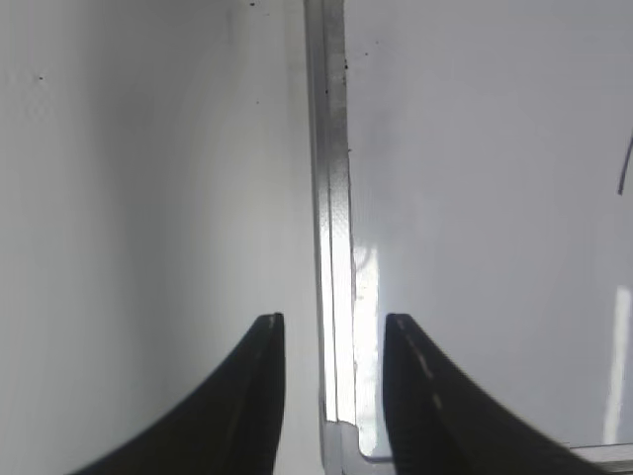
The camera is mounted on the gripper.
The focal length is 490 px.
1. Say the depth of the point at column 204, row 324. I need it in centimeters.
About 27.3 centimetres.
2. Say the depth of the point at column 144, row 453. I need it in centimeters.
About 6.6 centimetres.
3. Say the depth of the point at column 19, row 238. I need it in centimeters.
About 26.2 centimetres.
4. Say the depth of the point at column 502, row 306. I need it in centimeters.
About 27.6 centimetres.
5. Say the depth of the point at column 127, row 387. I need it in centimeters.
About 27.6 centimetres.
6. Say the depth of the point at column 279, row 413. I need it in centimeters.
About 10.9 centimetres.
